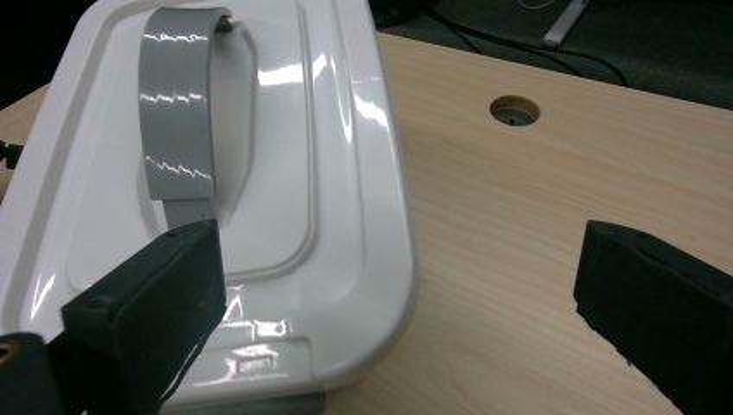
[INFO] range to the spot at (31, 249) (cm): 15
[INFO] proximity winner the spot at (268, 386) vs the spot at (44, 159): spot at (268, 386)
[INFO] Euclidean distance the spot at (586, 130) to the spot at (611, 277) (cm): 34
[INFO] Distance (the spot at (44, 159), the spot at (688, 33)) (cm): 212
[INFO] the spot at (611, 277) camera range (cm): 8
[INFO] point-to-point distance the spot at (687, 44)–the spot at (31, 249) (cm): 206
